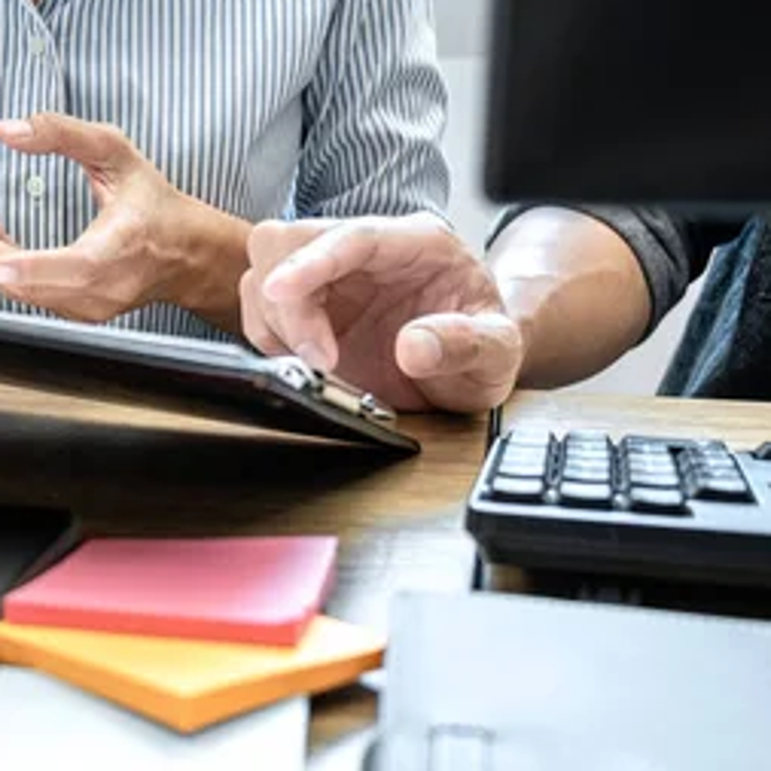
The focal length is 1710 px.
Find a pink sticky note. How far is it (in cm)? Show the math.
Location: (184, 589)
Edges: (4, 598), (330, 583)
Apparent size = sqrt((330 - 4)^2 + (598 - 583)^2) = 326 px
True size: about 8.0 cm
Depth = focal length * true size / apparent size = 1710 * 8.0 / 326 = 42.0 cm
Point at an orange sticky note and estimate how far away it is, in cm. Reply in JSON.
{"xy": [190, 668], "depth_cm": 37.3}
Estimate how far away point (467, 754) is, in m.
0.323
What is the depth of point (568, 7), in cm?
30.8
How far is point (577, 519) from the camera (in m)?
0.441
